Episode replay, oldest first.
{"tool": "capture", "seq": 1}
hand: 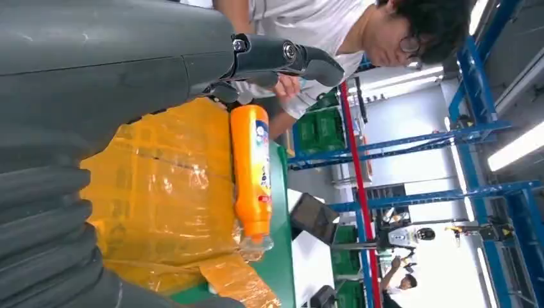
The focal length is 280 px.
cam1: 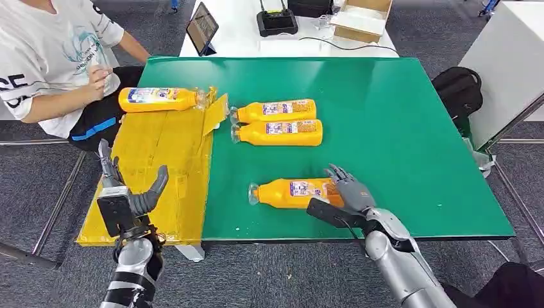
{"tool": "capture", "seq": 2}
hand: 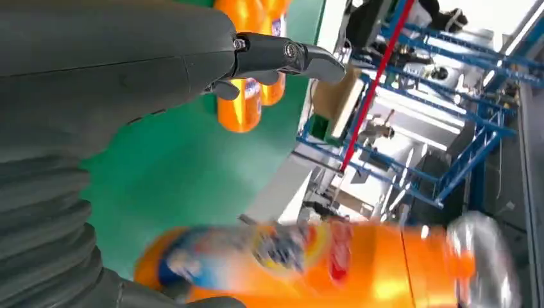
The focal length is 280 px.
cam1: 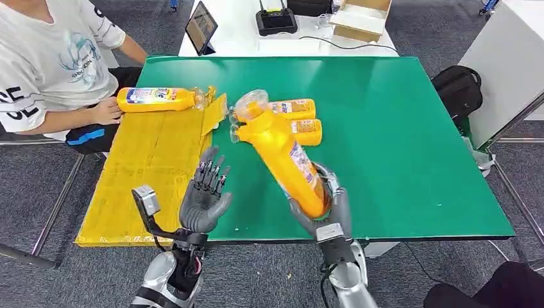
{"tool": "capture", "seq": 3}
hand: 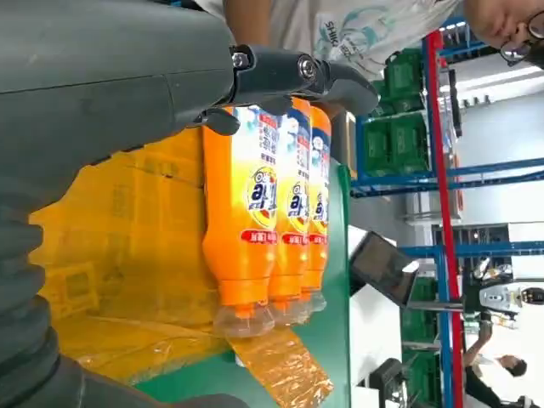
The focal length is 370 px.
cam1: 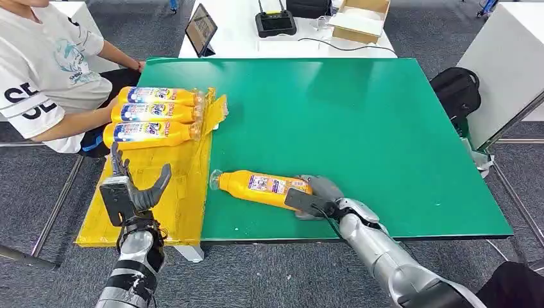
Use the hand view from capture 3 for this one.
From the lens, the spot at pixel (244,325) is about 37.2 centimeters away.
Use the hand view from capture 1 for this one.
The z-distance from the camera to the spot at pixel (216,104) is 56.1 centimeters.
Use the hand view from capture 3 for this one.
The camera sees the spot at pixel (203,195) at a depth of 40.6 centimeters.
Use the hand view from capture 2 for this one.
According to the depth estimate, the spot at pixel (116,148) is 34.6 centimeters from the camera.
